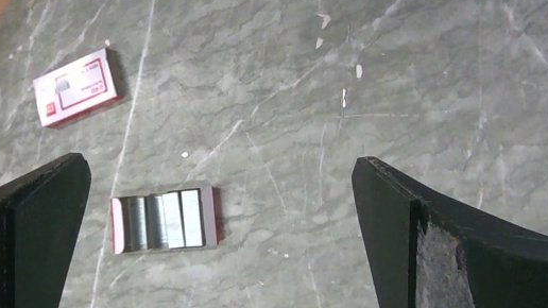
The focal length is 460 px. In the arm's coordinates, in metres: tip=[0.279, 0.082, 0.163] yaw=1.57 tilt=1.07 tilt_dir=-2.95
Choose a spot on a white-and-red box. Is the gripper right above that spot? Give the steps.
White-and-red box: pixel (78, 88)
Spot straight below the gripper: (308, 177)
Error right in the picture ≈ -0.168 m
Error up in the picture ≈ 0.066 m
Picture right, in the arm's axes = (cos(yaw), sin(yaw)) = (cos(1.57), sin(1.57)) = (0.001, 1.000)
Picture up, in the arm's axes = (-sin(yaw), cos(yaw)) = (-1.000, 0.001)
Move = error right × picture right + error up × picture up = -0.168 × (0.001, 1.000) + 0.066 × (-1.000, 0.001) = (-0.066, -0.168) m
New position = tip + move = (0.279, 0.082) + (-0.066, -0.168) = (0.213, -0.086) m
Distance to move = √((-0.066)² + (-0.168)²) = 0.180 m
Lined up (within 0.02 m)? 0.180 ≥ 0.02, so no
